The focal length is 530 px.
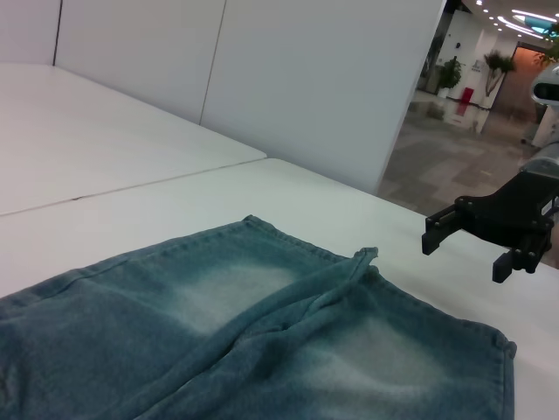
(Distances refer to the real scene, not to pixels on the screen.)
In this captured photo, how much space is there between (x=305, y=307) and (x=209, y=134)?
660 millimetres

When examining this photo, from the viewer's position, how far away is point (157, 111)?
3.563 ft

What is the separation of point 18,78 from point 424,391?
38.22 inches

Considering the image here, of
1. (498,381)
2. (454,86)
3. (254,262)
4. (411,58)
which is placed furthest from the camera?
(454,86)

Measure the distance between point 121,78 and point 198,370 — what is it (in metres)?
0.937

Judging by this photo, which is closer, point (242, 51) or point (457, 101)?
point (242, 51)

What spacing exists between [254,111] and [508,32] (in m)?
4.326

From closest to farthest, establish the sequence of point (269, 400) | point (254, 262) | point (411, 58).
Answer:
1. point (269, 400)
2. point (254, 262)
3. point (411, 58)

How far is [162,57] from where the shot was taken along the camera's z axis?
3.583 ft

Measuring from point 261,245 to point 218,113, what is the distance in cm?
54.6

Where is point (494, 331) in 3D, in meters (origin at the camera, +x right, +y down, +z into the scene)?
(0.212, 0.114, 0.516)

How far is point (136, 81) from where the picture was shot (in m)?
1.132

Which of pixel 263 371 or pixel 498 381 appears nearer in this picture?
pixel 263 371

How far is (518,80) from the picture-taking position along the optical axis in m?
4.653

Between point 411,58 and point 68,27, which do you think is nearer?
point 411,58

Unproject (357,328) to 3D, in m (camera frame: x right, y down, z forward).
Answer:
(0.072, 0.100, 0.459)

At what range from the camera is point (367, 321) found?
475 millimetres

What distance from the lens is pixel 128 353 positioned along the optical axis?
362 millimetres

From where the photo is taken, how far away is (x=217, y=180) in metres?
0.768

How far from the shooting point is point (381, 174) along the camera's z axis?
0.957 m

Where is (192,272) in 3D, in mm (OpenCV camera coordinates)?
(-74, 55, 487)

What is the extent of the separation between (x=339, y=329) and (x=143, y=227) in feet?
0.786

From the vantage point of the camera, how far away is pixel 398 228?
770 mm
